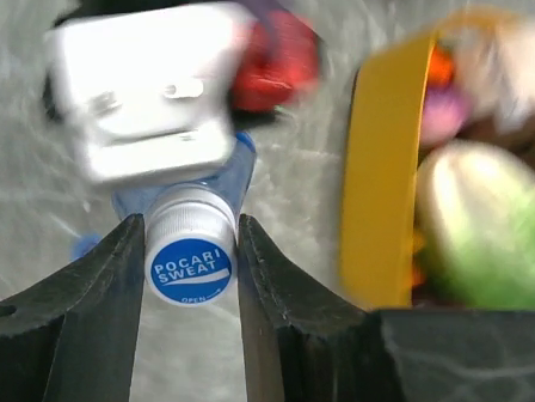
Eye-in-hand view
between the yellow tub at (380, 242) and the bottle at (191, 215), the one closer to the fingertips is the bottle.
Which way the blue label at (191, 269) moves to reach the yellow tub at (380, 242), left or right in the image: right.
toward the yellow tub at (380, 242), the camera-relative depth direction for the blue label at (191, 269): farther
